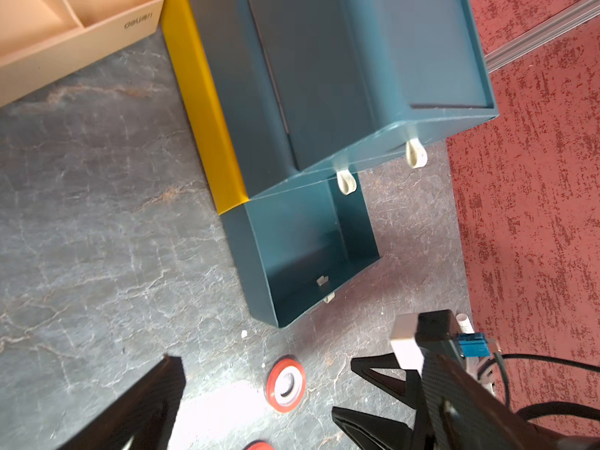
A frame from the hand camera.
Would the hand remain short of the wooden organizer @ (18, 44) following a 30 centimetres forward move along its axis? no
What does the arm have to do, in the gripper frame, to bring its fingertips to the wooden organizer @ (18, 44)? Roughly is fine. left by 21 centimetres, up by 11 centimetres and forward by 16 centimetres
